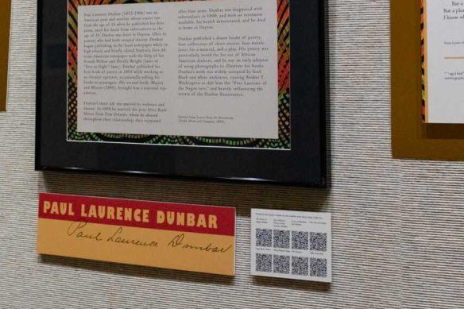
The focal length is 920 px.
### Between point (x=221, y=88) and point (x=290, y=72), what's the distance?
A: 0.08m
B: 0.13m
B

### Can you estimate how far point (x=295, y=162) is from the qr code card at (x=292, y=245)?
A: 0.21m
B: 0.14m
B

### I'm checking: the qr code card at (x=292, y=245) further than 0.67m from the camera?
A: Yes
B: No
A

### distance from camera to point (x=290, y=72)?
A: 1.04m
B: 1.61m
C: 0.67m
B

